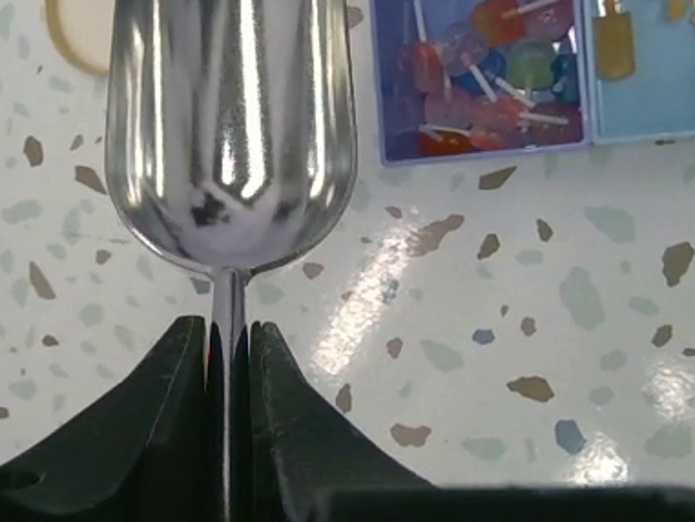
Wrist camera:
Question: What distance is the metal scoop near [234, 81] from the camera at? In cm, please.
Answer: 13.7cm

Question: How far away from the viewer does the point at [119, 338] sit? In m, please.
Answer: 0.404m

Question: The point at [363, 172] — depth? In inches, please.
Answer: 13.8in

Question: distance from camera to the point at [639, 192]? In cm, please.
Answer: 31.4cm

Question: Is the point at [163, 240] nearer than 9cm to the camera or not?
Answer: nope

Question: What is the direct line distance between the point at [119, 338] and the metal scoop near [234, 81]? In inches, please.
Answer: 11.8in

